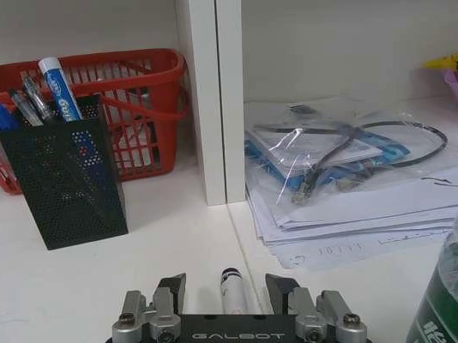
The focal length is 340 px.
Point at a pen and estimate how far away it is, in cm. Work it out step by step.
Position in the image: (232, 290)
Endpoints: (220, 293), (245, 290)
Span in pixels = √((245 - 220)² + (293 - 290)²) = 25 px
Physical span ≈ 1.7 cm
Depth = focal length · physical span / span in pixels = 340 · 1.7 / 25 = 23.1 cm
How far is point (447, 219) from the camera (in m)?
0.280
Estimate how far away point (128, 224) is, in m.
0.320
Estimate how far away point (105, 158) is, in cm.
26.4
